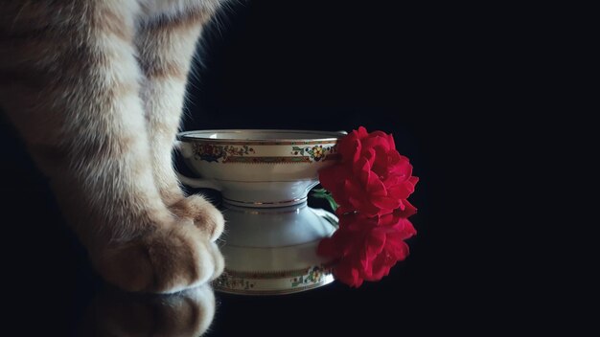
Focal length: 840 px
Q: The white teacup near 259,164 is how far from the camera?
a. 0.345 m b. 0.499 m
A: b.
